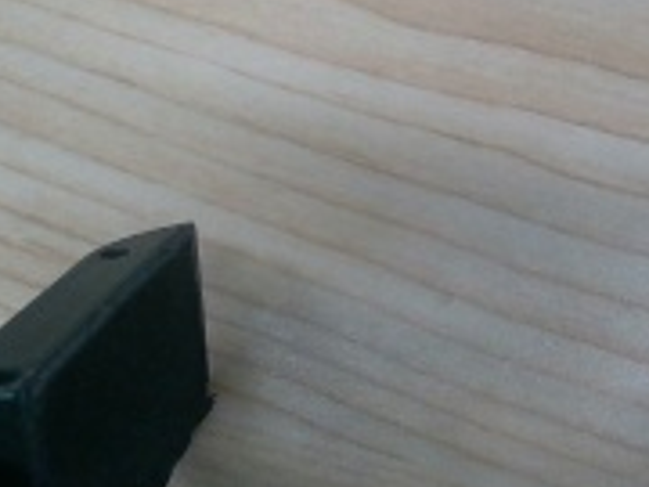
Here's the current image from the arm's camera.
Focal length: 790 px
Prompt: I'd like the distance from the camera to the spot at (301, 337).
Response: It's 0.105 m away.

Prompt: Which is the far one, the spot at (322, 452) or the spot at (445, 45)?
Response: The spot at (445, 45), it's more distant.

Prompt: Report the depth value at the spot at (236, 192).
Response: Estimated at 0.117 m.

Prompt: What depth would a depth sensor at the camera report for the spot at (228, 232)?
Response: Somewhere near 0.114 m.

Prompt: Quick one: depth of the spot at (1, 146)?
Response: The depth is 0.126 m.

